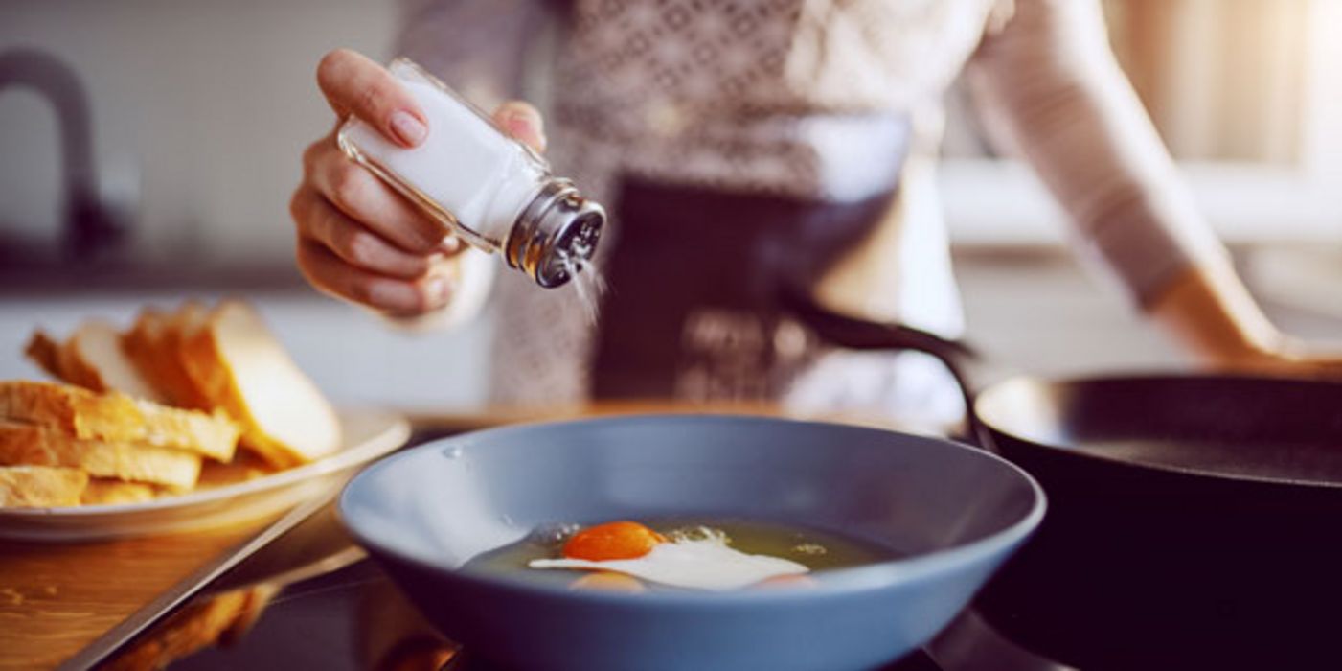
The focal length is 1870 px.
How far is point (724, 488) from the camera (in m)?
0.634
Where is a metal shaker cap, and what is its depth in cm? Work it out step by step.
Location: (555, 235)
Edge pixels: (528, 275), (581, 195)
Size in pixels = sqrt((581 - 528)**2 + (275 - 195)**2) = 96 px
Actual size ~ 3.2 cm
Depth = focal length * actual size / size in pixels = 1870 * 3.2 / 96 = 62.3 cm
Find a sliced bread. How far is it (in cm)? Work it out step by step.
Location: (260, 386)
Edge pixels: (203, 321), (321, 456)
Size in pixels = sqrt((321 - 203)**2 + (456 - 321)**2) = 179 px
Actual size ~ 7.3 cm
Depth = focal length * actual size / size in pixels = 1870 * 7.3 / 179 = 76.3 cm
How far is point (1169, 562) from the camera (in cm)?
54.3
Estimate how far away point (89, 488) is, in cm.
69.0
